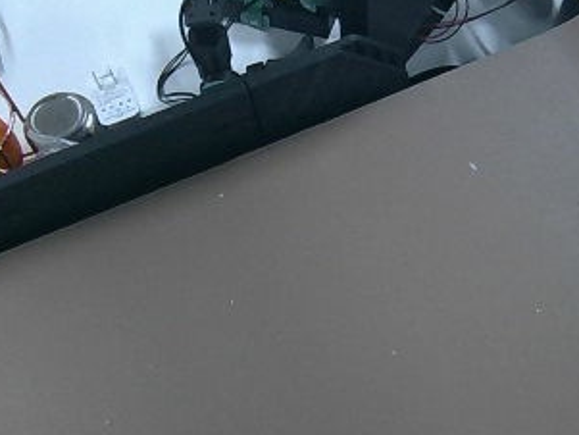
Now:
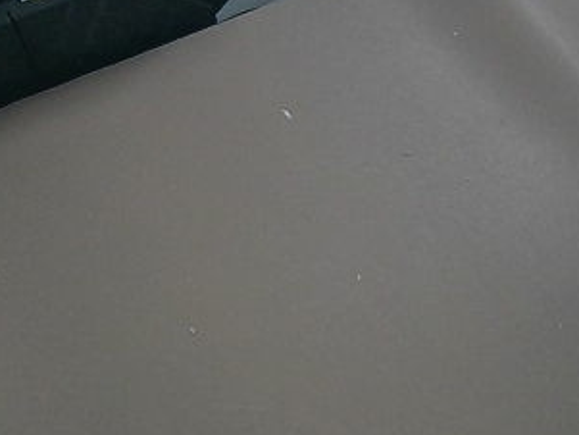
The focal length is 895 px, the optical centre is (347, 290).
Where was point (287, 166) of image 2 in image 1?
[473, 213]
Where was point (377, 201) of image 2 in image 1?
[553, 245]
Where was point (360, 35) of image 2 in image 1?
[536, 96]
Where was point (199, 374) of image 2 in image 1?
[399, 391]
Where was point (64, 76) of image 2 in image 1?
[281, 133]
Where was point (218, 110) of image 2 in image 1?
[412, 163]
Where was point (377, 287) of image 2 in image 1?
[554, 321]
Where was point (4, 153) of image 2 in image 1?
[233, 198]
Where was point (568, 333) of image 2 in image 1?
out of view
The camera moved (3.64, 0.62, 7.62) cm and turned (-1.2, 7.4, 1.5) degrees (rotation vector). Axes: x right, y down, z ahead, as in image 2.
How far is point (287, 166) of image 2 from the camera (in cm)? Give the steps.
Match in image 1: (473, 213)
Lens distortion: small
With the camera's turn undone = (473, 213) rotated by (1.2, -7.4, -1.5) degrees = (354, 193)
Parallax in x = 354 − 287 = 67 px
Pixels from centre = 354 − 347 = 7 px
Depth = (focal length × move right − pixels from centre × move ahead) ÷ parallax = (895 × 3.64 − 7 × 7.62) ÷ 67 = (3257.8 − 53.34) ÷ 67 = 3204.46 ÷ 67 = 47.8 cm
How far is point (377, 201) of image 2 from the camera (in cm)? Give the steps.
Match in image 1: (553, 245)
Lens distortion: small
With the camera's turn undone = (553, 245) rotated by (1.2, -7.4, -1.5) degrees = (433, 224)
Parallax in x = 433 − 377 = 56 px
Pixels from centre = 433 − 347 = 86 px
Depth = (focal length × move right − pixels from centre × move ahead) ÷ parallax = (895 × 3.64 − 86 × 7.62) ÷ 56 = (3257.8 − 655.32) ÷ 56 = 2602.48 ÷ 56 = 46.5 cm
